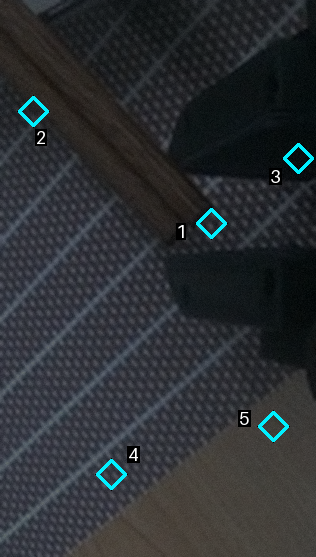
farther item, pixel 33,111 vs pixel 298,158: Pixel 33,111
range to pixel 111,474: 14.8 cm
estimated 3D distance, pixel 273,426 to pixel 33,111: 8.3 cm
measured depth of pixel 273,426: 13.0 cm
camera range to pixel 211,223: 13.0 cm
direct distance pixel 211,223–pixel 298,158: 4.2 cm
